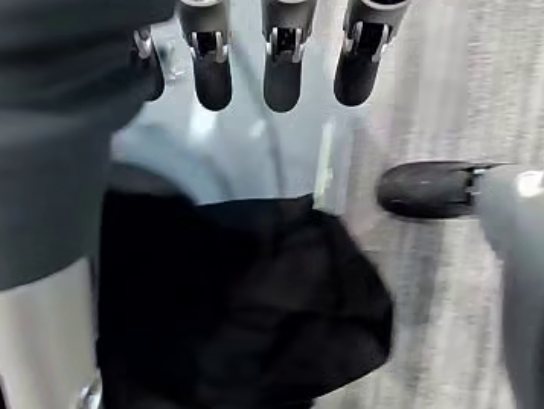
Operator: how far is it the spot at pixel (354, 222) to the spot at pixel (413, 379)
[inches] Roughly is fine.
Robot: about 8 in
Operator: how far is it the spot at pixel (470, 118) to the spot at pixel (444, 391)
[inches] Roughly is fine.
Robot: about 13 in
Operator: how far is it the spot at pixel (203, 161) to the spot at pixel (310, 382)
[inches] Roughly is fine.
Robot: about 6 in
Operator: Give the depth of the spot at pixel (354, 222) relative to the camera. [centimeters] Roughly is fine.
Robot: about 61 cm
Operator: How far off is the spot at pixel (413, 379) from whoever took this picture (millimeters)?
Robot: about 577 mm
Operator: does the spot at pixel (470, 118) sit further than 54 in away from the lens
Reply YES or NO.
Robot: NO
